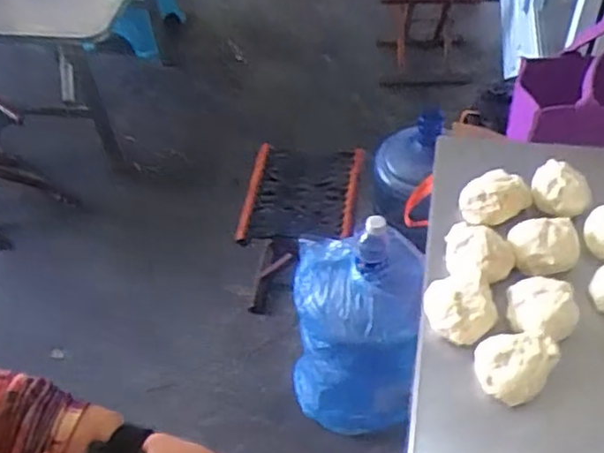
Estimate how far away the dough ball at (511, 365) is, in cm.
62.7
